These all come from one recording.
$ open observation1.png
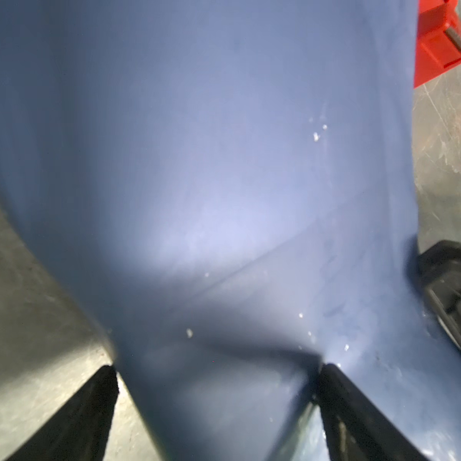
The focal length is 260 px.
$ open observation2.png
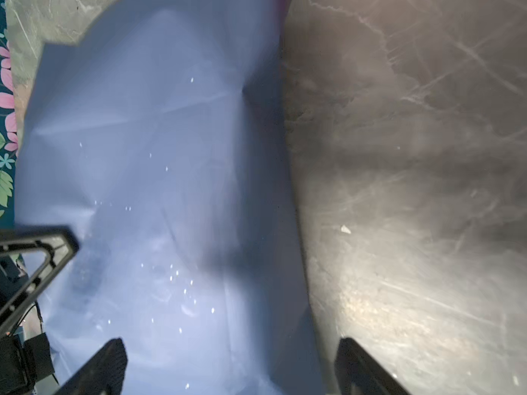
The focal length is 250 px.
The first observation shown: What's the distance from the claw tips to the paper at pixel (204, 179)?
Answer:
Approximately 2.9 inches.
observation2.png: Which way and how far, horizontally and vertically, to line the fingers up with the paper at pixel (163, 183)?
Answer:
Go 1.2 inches left and 1.6 inches up.
